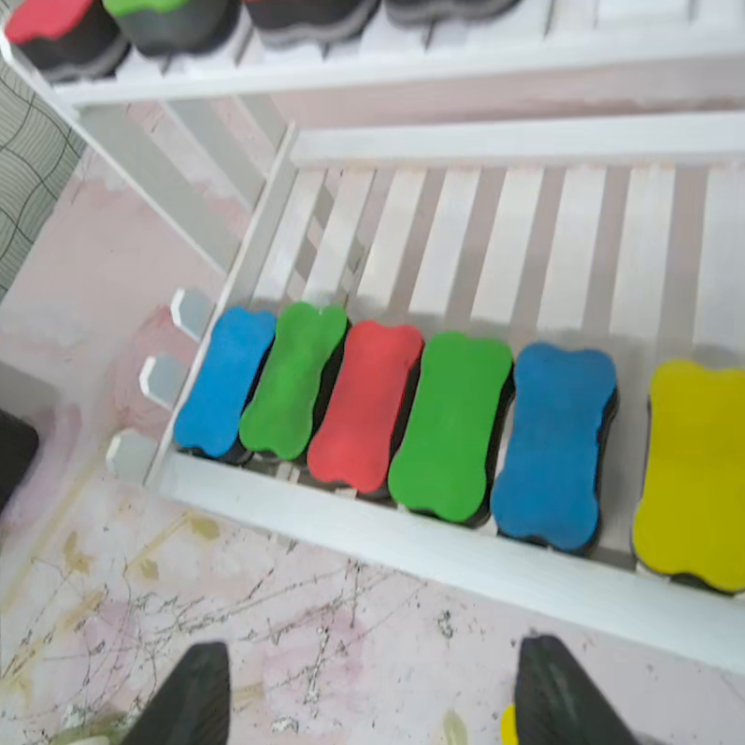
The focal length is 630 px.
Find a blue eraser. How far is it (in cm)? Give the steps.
Pixel: (546, 492)
Endpoints: (541, 541), (568, 351)
Size in the image = √((568 − 541)² + (541 − 351)²) = 192 px
Physical size ≈ 6.8 cm
Distance from the camera = focal length × physical size / size in the image = 630 × 6.8 / 192 = 22.3 cm
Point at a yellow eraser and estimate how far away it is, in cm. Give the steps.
Pixel: (695, 534)
Endpoints: (693, 575), (719, 370)
Size in the image = √((719 − 693)² + (575 − 370)²) = 207 px
Physical size ≈ 6.6 cm
Distance from the camera = focal length × physical size / size in the image = 630 × 6.6 / 207 = 20.1 cm
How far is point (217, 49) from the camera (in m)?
0.196
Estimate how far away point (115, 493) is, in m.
0.491
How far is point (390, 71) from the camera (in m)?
0.178
